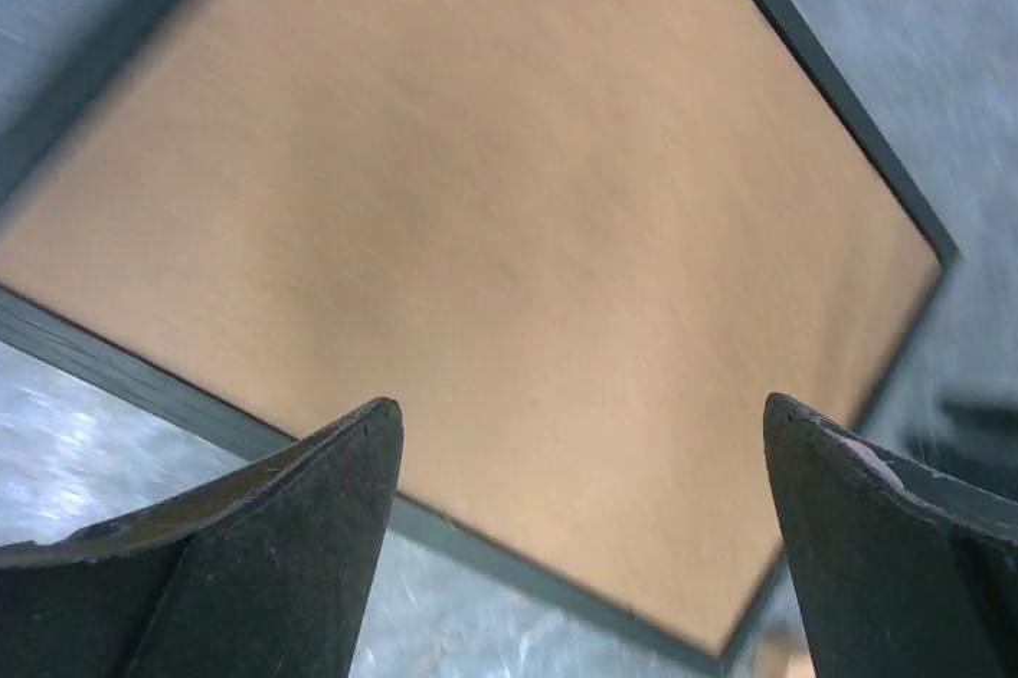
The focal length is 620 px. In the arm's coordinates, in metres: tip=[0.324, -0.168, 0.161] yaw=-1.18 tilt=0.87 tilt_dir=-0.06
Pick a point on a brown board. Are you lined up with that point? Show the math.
Brown board: pixel (509, 206)
Spot straight below the gripper: (432, 341)
Gap right in the image ≈ 0.036 m
Gap up in the image ≈ 0.060 m
Image right, in the arm's axes = (cos(yaw), sin(yaw)) = (cos(-1.18), sin(-1.18)) = (0.381, -0.925)
Image up, in the arm's axes = (-sin(yaw), cos(yaw)) = (0.925, 0.381)
Move = gap right * image right + gap up * image up = 0.036 * (0.381, -0.925) + 0.060 * (0.925, 0.381) = (0.069, -0.010) m
New position = tip + move = (0.324, -0.168) + (0.069, -0.010) = (0.393, -0.178) m
Distance to move = sqrt(0.069^2 + (-0.010)^2) = 0.070 m
Lined up (within 0.02 m)? 0.070 >= 0.02, so no
